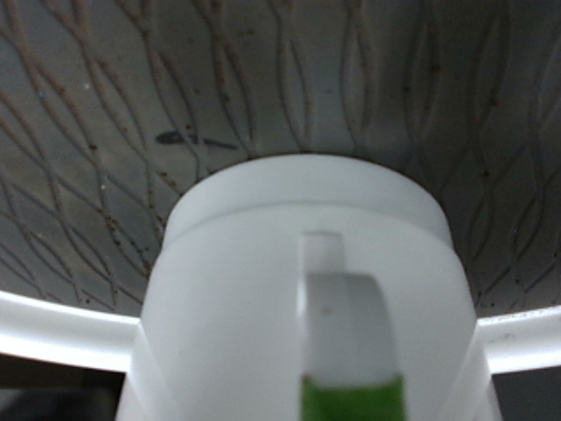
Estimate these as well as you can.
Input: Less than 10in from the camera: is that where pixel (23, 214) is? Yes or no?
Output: Yes.
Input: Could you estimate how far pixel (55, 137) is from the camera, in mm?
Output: 96mm.
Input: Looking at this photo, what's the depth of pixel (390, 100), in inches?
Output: 3.4in.
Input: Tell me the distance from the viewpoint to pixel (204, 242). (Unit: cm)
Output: 9.2cm.
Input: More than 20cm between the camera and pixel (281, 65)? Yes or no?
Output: No.
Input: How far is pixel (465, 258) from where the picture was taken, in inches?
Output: 4.9in.
